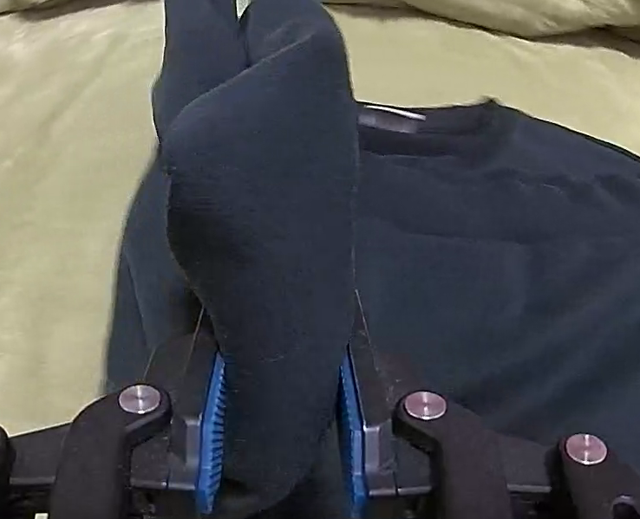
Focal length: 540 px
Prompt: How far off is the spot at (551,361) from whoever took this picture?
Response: 256 mm.

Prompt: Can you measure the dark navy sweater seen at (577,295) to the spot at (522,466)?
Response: 234 mm.

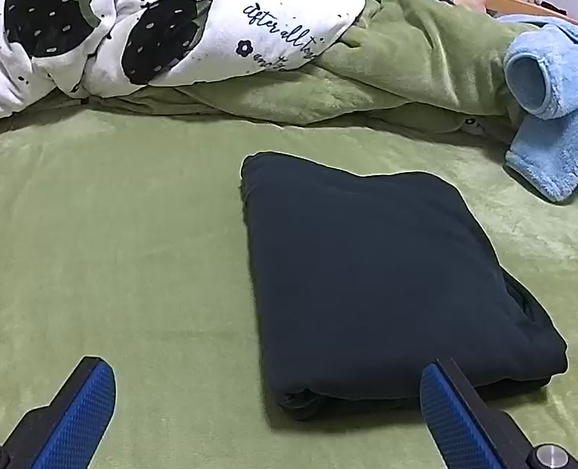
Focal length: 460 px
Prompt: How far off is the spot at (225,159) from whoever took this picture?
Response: 641 mm.

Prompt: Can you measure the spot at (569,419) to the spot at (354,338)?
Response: 239 mm.

